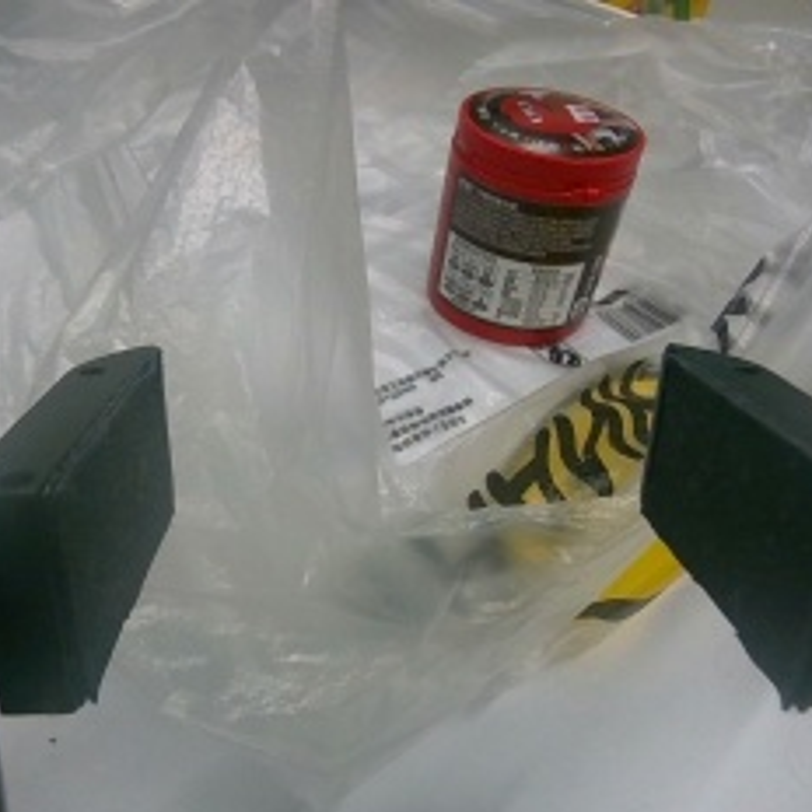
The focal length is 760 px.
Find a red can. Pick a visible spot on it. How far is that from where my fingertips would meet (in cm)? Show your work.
Where the fingertips would meet: pixel (429, 464), depth ≈ 11.2 cm
Red can: pixel (530, 211), depth ≈ 24.7 cm
Ahead = object depth − fingertip depth = 24.7 − 11.2 = 13.5 cm
Right of the fingertips ≈ 4.6 cm
Down from the fingertips ≈ -7.4 cm
Straight-line distance = √(ahead² + right² + down²) = √(13.5² + 4.6² + (-7.4)²) = 16.1 cm
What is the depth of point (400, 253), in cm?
32.7
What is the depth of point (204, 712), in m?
0.17
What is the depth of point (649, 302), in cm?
31.4
